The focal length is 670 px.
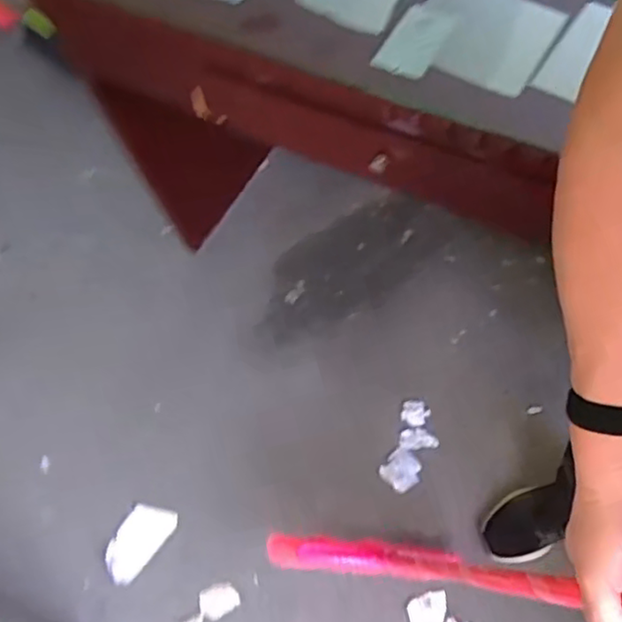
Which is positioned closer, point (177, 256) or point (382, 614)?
point (382, 614)

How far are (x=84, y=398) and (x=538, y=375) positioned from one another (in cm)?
101.4

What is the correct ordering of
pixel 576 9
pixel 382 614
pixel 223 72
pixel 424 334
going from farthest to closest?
pixel 424 334, pixel 382 614, pixel 223 72, pixel 576 9

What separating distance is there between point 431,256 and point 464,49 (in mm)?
798

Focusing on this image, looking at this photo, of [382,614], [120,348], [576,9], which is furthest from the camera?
[120,348]

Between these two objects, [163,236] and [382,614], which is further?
[163,236]

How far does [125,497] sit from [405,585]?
1.959 feet

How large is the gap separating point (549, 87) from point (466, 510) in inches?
31.67

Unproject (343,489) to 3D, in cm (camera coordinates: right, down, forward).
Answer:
(7.3, 35.7, 134.9)

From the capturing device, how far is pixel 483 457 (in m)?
1.315

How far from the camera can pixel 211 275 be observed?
1689 millimetres

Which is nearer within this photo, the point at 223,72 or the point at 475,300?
the point at 223,72

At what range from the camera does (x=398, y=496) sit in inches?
51.09

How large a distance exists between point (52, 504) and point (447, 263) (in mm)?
963

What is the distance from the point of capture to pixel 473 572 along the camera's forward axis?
2.409 feet

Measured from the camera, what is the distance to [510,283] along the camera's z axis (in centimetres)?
150.8

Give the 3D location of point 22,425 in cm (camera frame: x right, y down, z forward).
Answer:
(-60.0, 24.5, 157.4)

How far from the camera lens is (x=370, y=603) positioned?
1.228 metres

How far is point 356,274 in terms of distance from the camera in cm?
159.5

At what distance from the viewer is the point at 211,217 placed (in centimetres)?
167.6

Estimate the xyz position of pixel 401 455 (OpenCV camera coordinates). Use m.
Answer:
(0.189, 0.291, 1.343)

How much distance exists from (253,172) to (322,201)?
18.2 centimetres

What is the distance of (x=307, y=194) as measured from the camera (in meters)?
1.699
